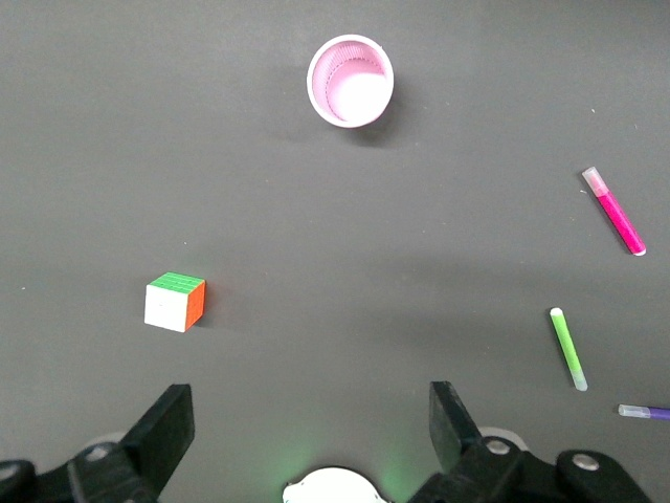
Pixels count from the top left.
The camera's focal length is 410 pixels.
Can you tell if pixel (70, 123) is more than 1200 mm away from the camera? No
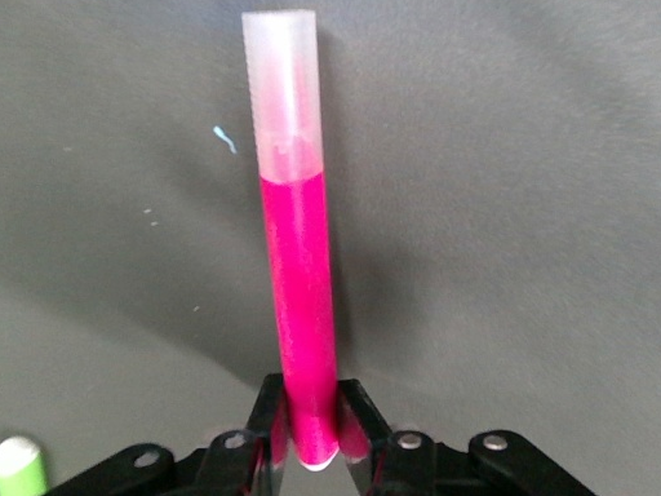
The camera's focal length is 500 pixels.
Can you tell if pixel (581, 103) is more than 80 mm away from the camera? Yes
